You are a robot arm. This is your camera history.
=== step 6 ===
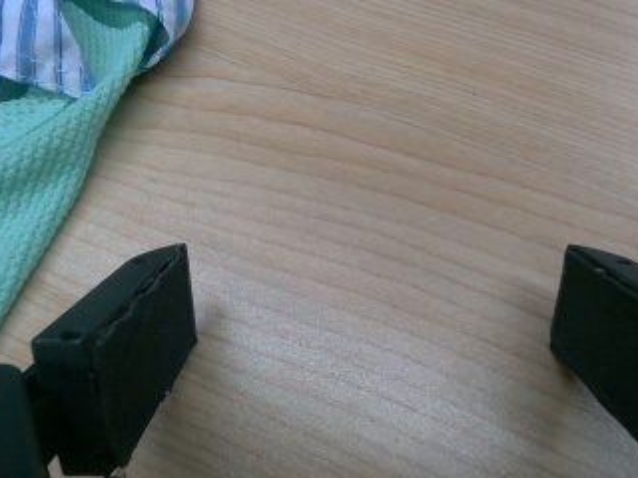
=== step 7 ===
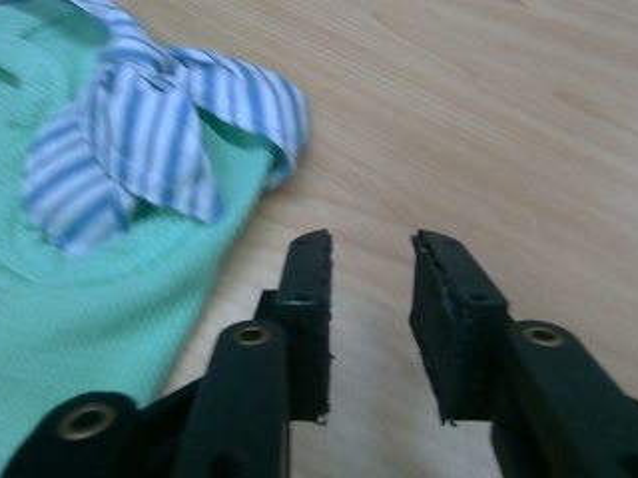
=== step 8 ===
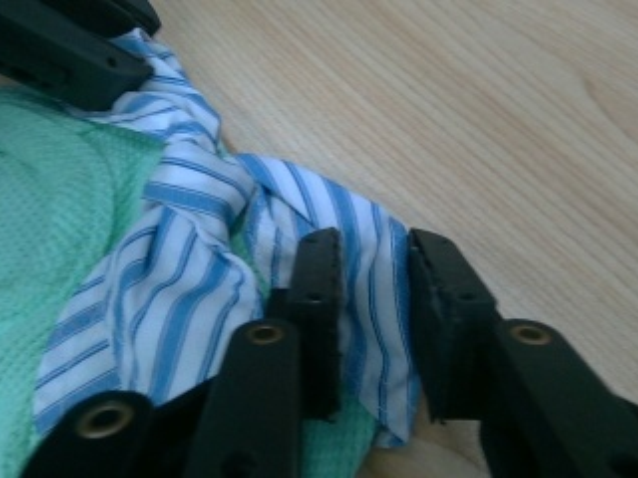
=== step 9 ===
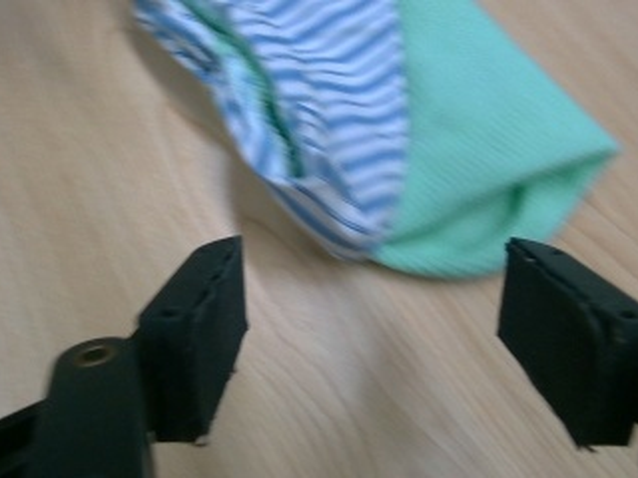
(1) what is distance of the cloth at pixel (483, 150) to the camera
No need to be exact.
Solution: 6 inches
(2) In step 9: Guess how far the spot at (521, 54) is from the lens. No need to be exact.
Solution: 7 inches
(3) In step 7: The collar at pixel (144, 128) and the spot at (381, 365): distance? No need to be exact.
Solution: 4 inches
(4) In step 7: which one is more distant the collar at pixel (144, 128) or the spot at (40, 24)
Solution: The spot at (40, 24)
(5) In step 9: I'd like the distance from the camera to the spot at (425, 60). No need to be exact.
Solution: 7 inches
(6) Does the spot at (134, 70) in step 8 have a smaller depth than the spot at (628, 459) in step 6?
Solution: No
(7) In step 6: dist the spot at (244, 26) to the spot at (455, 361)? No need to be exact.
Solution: 5 inches
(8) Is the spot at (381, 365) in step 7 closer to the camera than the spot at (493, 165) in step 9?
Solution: Yes
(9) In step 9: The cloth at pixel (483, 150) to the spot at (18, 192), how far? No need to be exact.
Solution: 6 inches
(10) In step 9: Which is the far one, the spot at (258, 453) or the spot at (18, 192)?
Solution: The spot at (18, 192)
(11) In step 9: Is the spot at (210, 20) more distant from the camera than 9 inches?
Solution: No
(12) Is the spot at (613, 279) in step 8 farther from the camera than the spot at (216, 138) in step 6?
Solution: No
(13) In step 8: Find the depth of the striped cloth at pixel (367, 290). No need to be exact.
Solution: 3 inches
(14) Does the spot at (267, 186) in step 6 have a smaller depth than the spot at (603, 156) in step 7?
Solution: Yes
